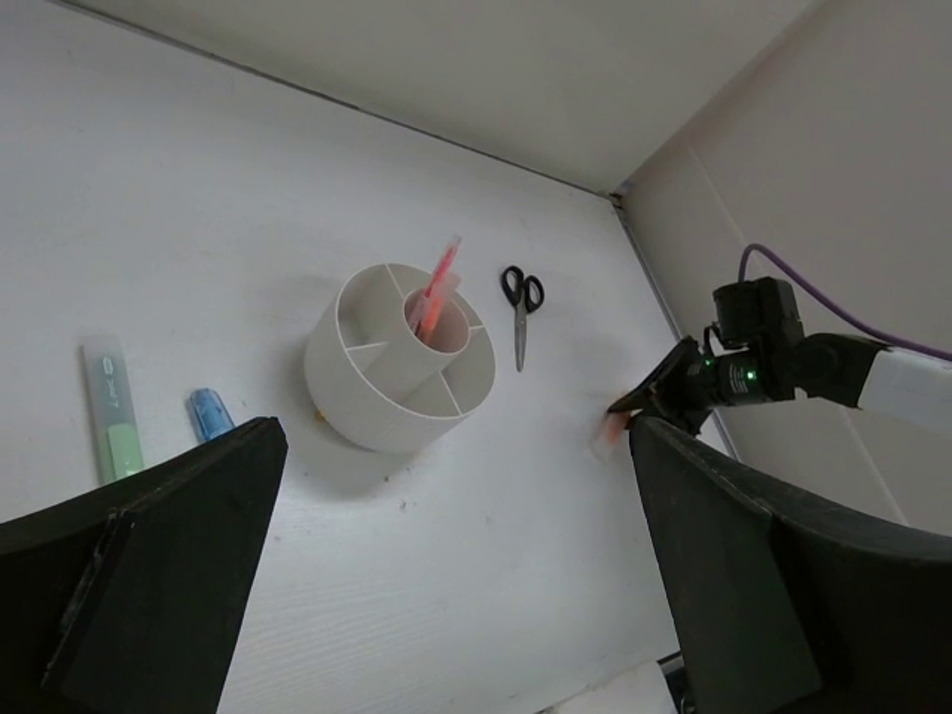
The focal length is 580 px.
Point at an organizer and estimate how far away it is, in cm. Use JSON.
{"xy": [408, 378], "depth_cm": 46.3}
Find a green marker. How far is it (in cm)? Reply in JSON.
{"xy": [107, 378], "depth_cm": 39.6}
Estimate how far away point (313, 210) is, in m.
0.604
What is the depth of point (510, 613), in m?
0.499
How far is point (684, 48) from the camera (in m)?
0.815
